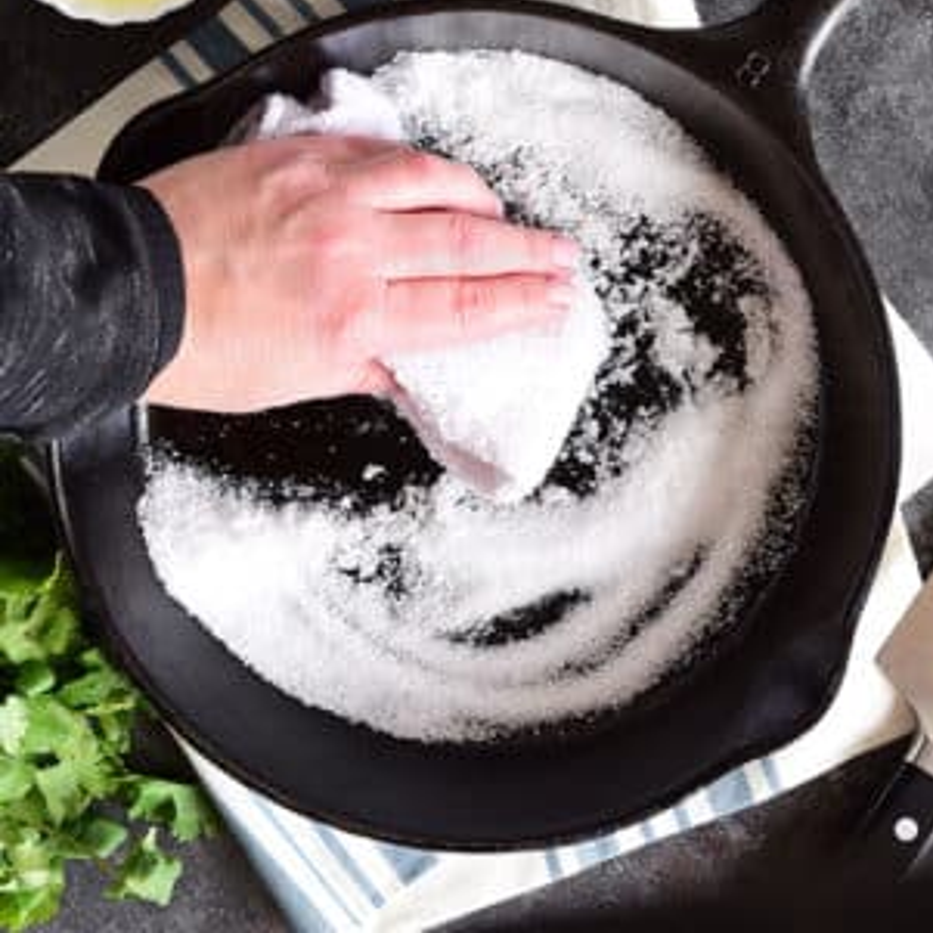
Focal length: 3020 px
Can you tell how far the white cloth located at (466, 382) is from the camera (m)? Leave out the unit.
0.936

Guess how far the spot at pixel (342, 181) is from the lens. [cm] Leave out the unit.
92.4

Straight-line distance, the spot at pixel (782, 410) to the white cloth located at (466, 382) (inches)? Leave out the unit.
4.3

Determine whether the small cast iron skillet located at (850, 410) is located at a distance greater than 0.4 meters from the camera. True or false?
true

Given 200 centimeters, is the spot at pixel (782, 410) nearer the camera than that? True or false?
true

